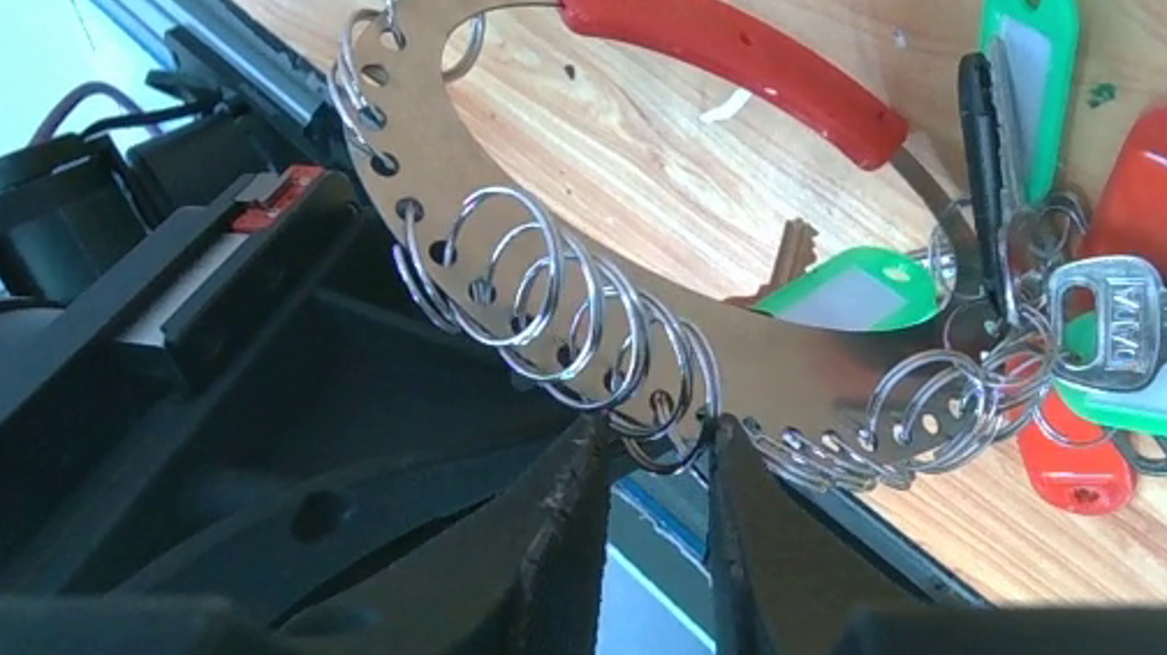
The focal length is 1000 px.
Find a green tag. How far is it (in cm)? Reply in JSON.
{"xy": [867, 292], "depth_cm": 19.4}
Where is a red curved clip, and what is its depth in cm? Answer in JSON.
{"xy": [628, 5], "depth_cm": 17.3}
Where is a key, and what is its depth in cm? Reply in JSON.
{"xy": [1158, 327], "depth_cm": 17.1}
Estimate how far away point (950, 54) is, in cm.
19.7
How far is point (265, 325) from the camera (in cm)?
16.5
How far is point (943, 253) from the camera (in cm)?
20.3
